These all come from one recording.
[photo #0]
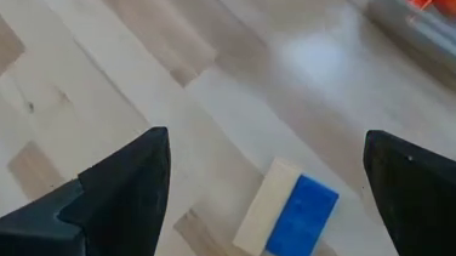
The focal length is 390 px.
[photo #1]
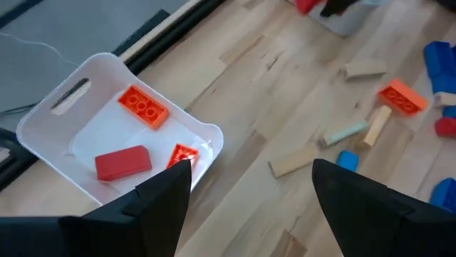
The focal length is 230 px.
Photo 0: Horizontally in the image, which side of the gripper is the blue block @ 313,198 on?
Right
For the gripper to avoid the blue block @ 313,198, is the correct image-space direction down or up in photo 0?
Up
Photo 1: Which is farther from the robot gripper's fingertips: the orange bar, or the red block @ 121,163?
The orange bar
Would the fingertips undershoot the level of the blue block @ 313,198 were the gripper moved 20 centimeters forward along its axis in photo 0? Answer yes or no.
No
